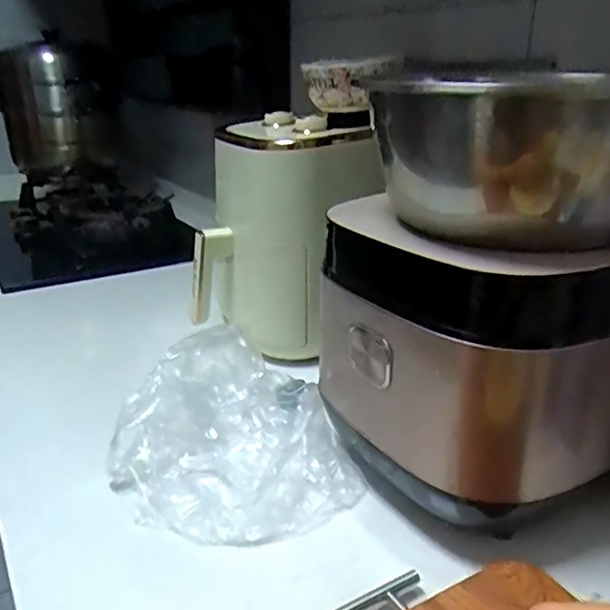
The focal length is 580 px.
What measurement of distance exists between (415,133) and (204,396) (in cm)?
33.9

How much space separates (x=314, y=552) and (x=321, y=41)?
0.859 metres

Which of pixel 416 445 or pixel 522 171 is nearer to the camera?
pixel 522 171

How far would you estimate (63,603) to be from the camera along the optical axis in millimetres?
420

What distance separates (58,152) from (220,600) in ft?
3.638

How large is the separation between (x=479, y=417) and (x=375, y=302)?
11.3 cm

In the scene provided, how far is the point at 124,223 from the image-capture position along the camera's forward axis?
3.774 ft

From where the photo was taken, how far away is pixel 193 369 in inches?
24.83

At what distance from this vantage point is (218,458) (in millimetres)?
546

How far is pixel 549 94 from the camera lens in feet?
1.178

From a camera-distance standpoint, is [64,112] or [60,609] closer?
[60,609]

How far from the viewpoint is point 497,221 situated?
1.354 ft

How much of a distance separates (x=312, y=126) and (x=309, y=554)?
0.481 m

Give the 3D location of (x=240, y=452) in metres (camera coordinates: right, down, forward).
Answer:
(-0.060, 0.139, 0.549)

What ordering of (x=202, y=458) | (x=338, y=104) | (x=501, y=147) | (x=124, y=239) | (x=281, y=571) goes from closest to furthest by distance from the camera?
(x=501, y=147) → (x=281, y=571) → (x=202, y=458) → (x=338, y=104) → (x=124, y=239)

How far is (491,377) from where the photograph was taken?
40.7 cm

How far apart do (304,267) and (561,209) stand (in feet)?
1.171

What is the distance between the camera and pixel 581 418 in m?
0.462

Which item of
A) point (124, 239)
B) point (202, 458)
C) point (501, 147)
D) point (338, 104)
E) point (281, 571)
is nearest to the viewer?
point (501, 147)

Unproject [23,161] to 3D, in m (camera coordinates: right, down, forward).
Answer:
(-0.619, -0.316, 1.278)

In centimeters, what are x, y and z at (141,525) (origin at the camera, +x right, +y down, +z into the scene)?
(-13.9, 18.7, 49.3)

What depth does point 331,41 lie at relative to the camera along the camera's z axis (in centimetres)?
101.4

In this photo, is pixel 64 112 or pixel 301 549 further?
pixel 64 112
